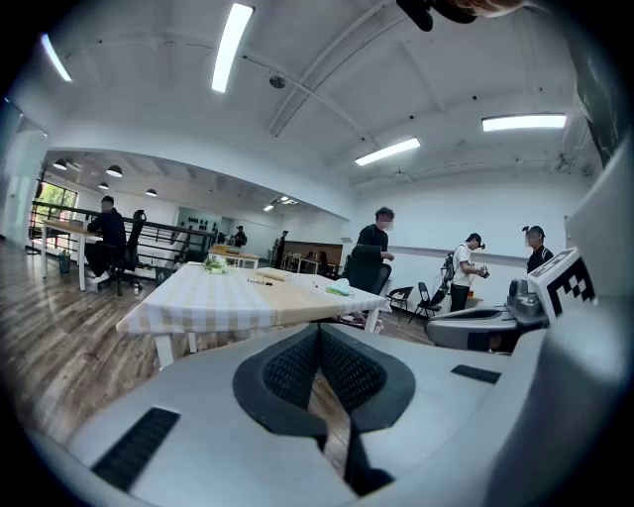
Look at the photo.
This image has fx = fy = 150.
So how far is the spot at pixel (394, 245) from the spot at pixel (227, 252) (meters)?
3.52
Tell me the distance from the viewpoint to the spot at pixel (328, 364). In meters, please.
0.09
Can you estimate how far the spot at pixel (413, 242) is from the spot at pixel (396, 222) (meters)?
0.67
